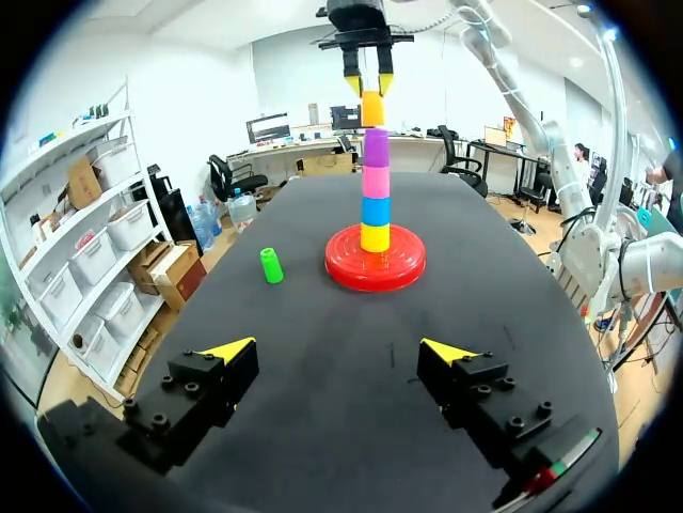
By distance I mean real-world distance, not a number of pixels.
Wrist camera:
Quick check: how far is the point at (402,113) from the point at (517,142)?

about 1.70 meters

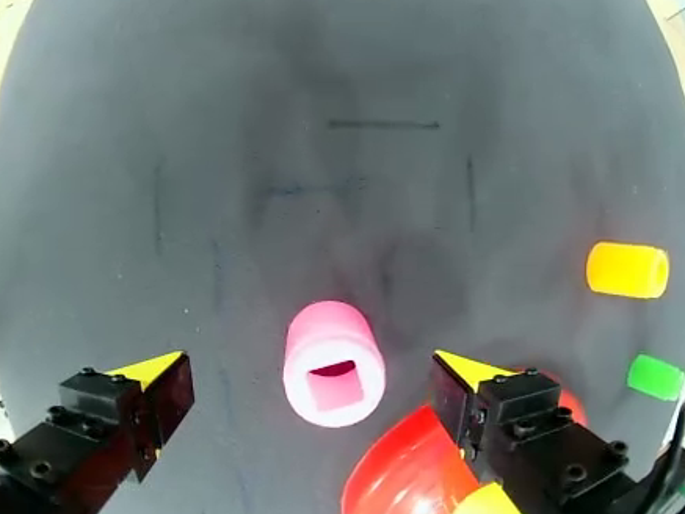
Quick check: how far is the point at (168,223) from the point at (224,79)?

about 0.08 meters

